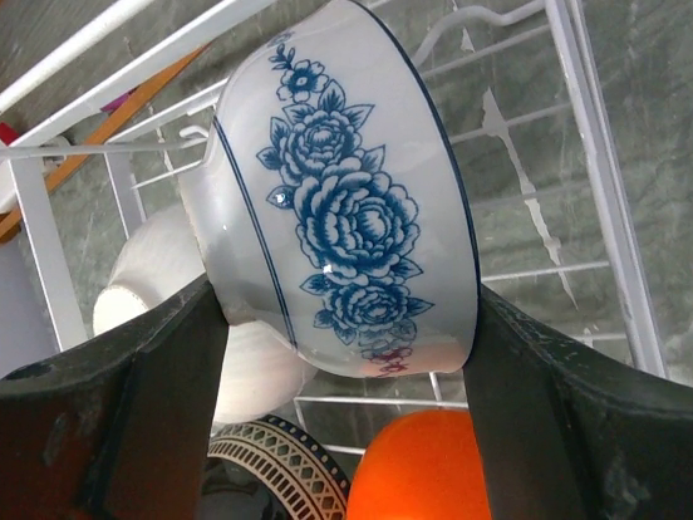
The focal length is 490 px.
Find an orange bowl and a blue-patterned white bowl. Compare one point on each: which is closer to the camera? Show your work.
Orange bowl: at (421, 472), depth ≈ 18.2 cm
Blue-patterned white bowl: at (325, 205), depth ≈ 10.8 cm
Comparison: 10.8 < 18.2
Answer: blue-patterned white bowl
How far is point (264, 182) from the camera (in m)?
0.113
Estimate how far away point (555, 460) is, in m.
0.077
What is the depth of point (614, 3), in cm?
18.7
